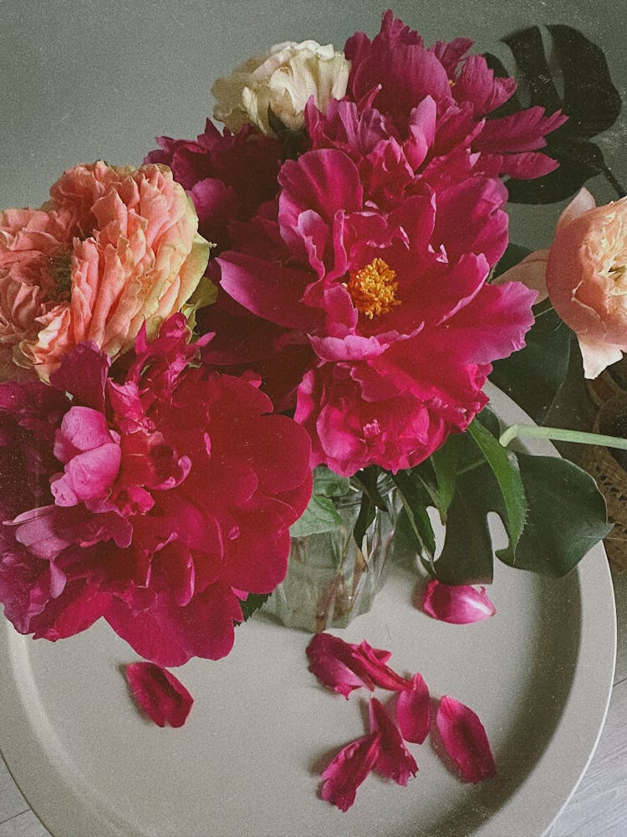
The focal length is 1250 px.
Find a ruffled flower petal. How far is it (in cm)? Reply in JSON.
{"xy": [351, 665], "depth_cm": 98.8}
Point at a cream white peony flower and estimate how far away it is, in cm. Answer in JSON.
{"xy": [280, 84], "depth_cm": 65.4}
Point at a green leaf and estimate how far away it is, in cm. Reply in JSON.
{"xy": [503, 480], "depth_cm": 73.5}
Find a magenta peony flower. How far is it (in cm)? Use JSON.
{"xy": [375, 309], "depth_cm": 66.6}
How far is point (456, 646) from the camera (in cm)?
101.1
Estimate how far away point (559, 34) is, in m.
0.887
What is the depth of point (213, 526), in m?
0.611
